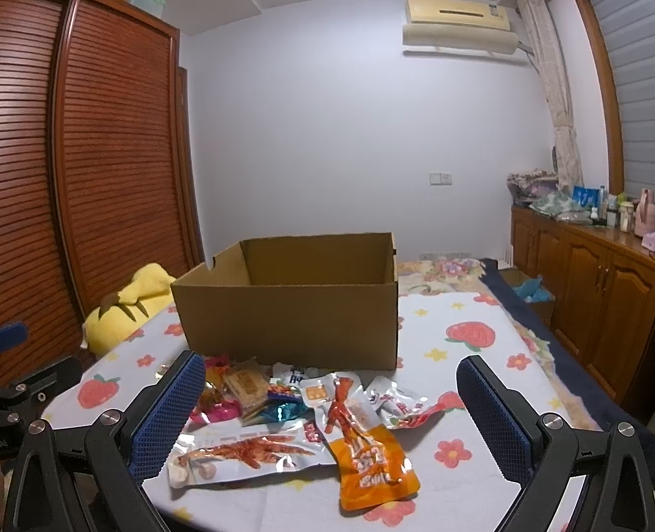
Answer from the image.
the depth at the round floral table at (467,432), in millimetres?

248 millimetres

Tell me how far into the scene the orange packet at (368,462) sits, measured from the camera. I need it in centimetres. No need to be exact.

22 centimetres

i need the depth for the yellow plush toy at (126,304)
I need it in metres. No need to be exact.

0.71 metres

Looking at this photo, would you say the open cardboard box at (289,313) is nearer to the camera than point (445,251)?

Yes

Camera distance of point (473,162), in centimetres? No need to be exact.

193 centimetres

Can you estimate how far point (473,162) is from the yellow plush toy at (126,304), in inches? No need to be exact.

86 inches

